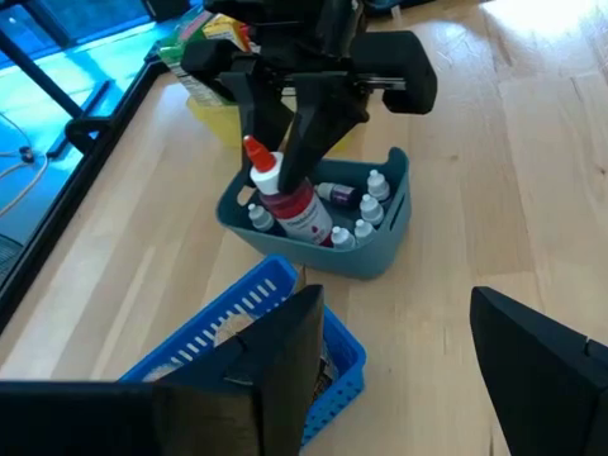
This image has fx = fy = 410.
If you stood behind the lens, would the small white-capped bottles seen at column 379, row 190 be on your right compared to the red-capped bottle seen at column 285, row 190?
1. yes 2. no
1.

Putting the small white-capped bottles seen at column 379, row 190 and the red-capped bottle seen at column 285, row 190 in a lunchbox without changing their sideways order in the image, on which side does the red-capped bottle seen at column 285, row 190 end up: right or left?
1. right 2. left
2.

